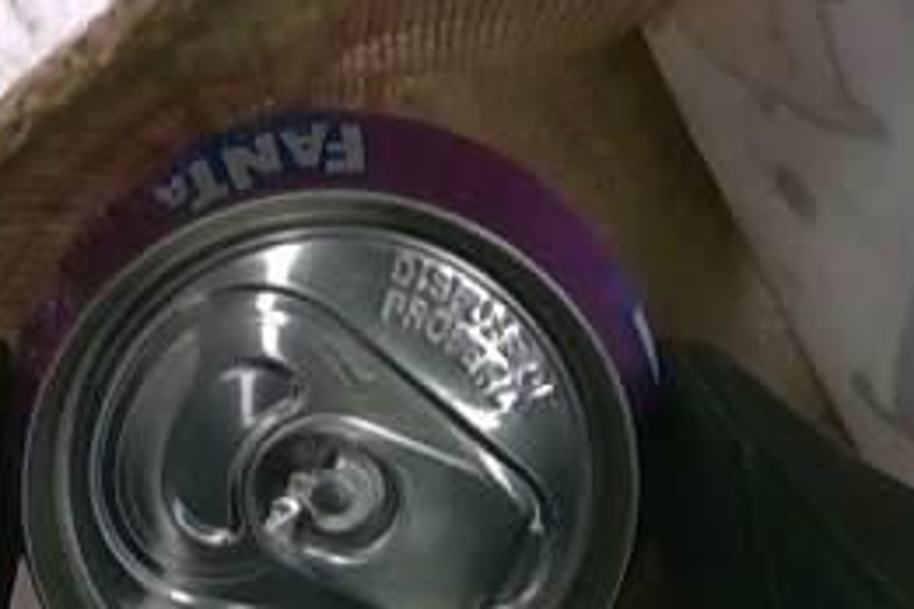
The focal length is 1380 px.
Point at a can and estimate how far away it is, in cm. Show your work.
Pixel: (337, 365)
Edge pixels: (26, 448), (635, 448)
Apparent size = 635 − 26 = 609 px
Actual size ≈ 5.0 cm
Depth = focal length × actual size ÷ apparent size = 1380 × 5.0 ÷ 609 = 11.3 cm
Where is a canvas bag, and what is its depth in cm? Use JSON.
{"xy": [562, 75], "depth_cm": 22.9}
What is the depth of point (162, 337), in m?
0.112
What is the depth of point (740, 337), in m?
0.234
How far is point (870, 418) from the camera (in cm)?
21.6
